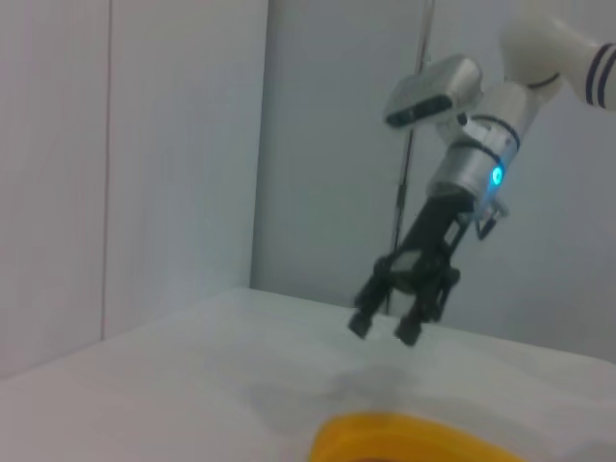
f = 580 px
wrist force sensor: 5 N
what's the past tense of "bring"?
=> brought
How far does the camera sit from the point at (32, 155)?
=> Depth: 544 millimetres.
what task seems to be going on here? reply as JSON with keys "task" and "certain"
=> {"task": "robot arm holding its gripper over a white surface, exact goal unclear", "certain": false}
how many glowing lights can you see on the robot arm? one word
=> One
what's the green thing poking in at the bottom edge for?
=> The thing at the bottom edge is yellow-orange, not green, and its purpose isn't clear.
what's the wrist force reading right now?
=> 5 N
Estimate the distance between the camera and the point at (224, 77).
=> I'd estimate 832 millimetres.
Please give distance of the spot near (404, 438) from the point at (46, 135).
=> 420 millimetres or so.
which of the spot near (404, 438) and the point at (46, 135) does the camera see from farther away
=> The point at (46, 135) is further away.
